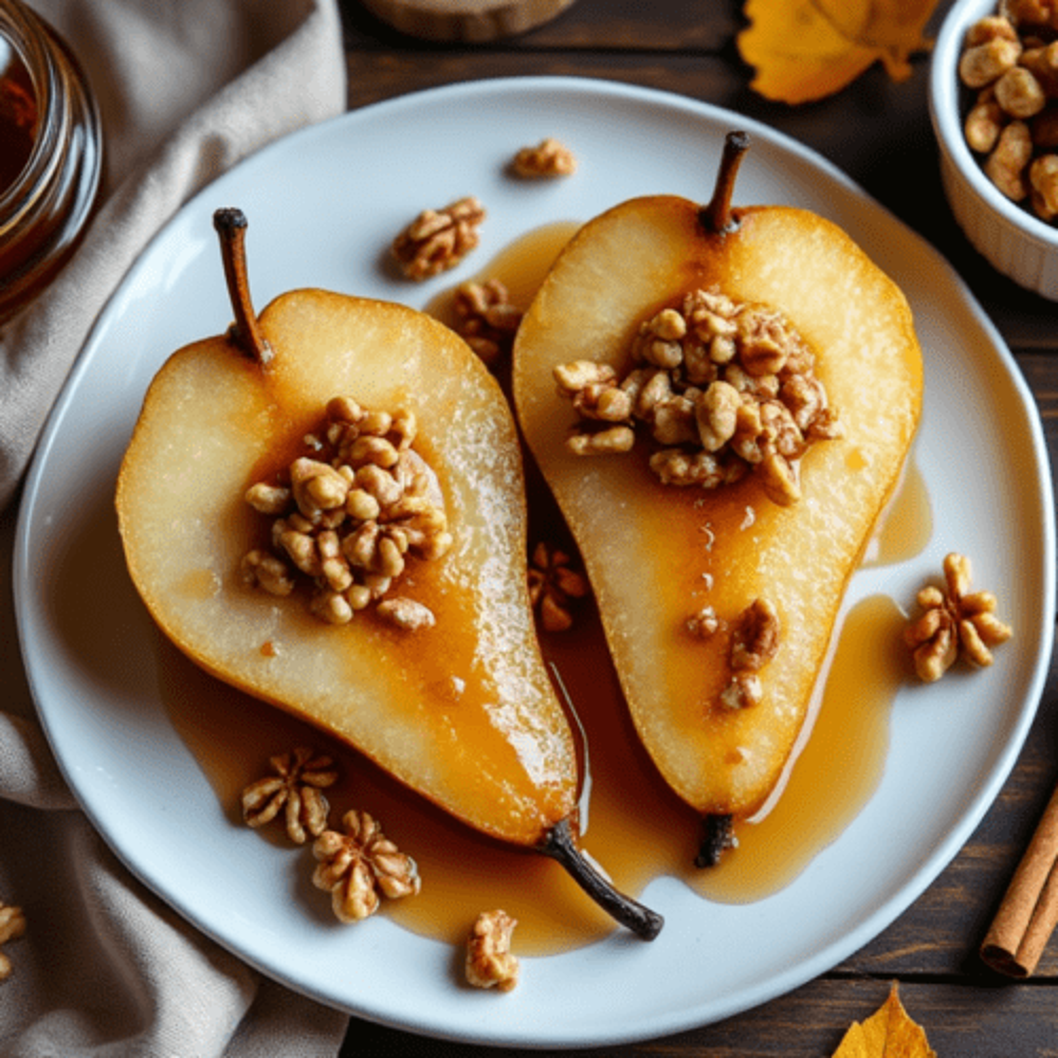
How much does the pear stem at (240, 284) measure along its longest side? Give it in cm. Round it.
Roughly 3 centimetres at its longest.
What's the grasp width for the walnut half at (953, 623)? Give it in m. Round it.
Roughly 0.02 metres.
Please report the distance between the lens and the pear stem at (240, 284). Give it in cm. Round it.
The camera is 39 centimetres from the pear stem at (240, 284).
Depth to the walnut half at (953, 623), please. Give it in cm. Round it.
41 centimetres from the camera.
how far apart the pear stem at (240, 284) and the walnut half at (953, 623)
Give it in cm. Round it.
Around 16 centimetres, point to point.
